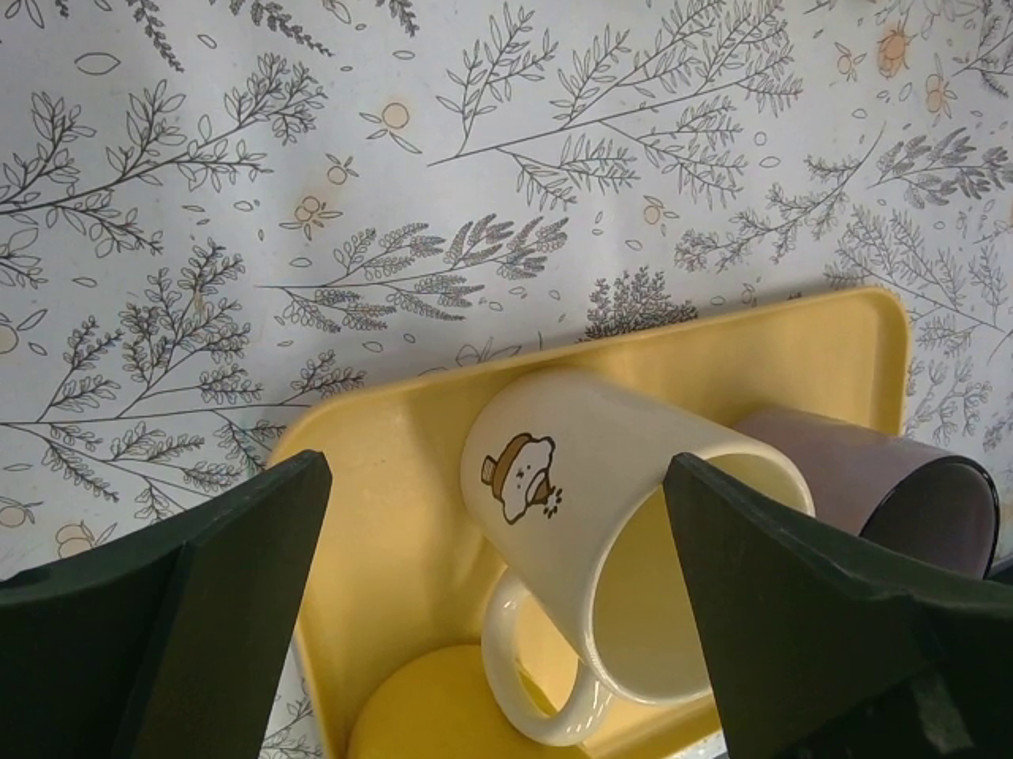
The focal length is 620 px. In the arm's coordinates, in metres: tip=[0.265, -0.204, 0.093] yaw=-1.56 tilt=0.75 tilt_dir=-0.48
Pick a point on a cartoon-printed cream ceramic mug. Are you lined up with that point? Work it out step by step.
Cartoon-printed cream ceramic mug: pixel (567, 451)
Going straight down, the gripper lands at: (407, 392)
Offset right in the picture ~ 0.031 m
Offset up in the picture ~ -0.007 m
Picture right, in the arm's axes = (cos(yaw), sin(yaw)) = (cos(-1.56), sin(-1.56)) = (0.011, -1.000)
Picture up, in the arm's axes = (-sin(yaw), cos(yaw)) = (1.000, 0.011)
Move = offset right * picture right + offset up * picture up = 0.031 * (0.011, -1.000) + (-0.007) * (1.000, 0.011) = (-0.007, -0.031) m
New position = tip + move = (0.265, -0.204) + (-0.007, -0.031) = (0.258, -0.235) m
Length of the move = sqrt((-0.007)**2 + (-0.031)**2) = 0.032 m
Lined up (within 0.02 m)? 0.032 >= 0.02, so no
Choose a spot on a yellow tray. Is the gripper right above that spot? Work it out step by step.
Yellow tray: pixel (402, 576)
Going straight down, the gripper lands at: (407, 392)
Offset right in the picture ~ -0.004 m
Offset up in the picture ~ -0.074 m
Picture right, in the arm's axes = (cos(yaw), sin(yaw)) = (cos(-1.56), sin(-1.56)) = (0.011, -1.000)
Picture up, in the arm's axes = (-sin(yaw), cos(yaw)) = (1.000, 0.011)
Move = offset right * picture right + offset up * picture up = -0.004 * (0.011, -1.000) + (-0.074) * (1.000, 0.011) = (-0.074, 0.003) m
New position = tip + move = (0.265, -0.204) + (-0.074, 0.003) = (0.191, -0.201) m
Length of the move = sqrt((-0.074)**2 + 0.003**2) = 0.074 m
Lined up (within 0.02 m)? 0.074 >= 0.02, so no
